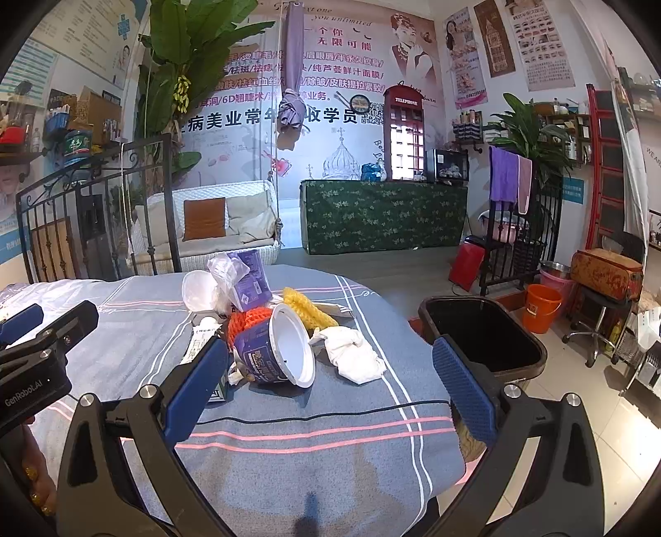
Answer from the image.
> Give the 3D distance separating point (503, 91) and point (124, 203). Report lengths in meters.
Around 3.090 meters
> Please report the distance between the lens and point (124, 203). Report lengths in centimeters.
Around 76.5 centimeters
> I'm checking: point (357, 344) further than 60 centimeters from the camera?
No
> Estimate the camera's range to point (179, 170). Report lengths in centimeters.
Around 216.4 centimeters
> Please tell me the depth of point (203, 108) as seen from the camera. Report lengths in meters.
Around 2.075 meters
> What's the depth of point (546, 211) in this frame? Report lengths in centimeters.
Around 151.4 centimeters
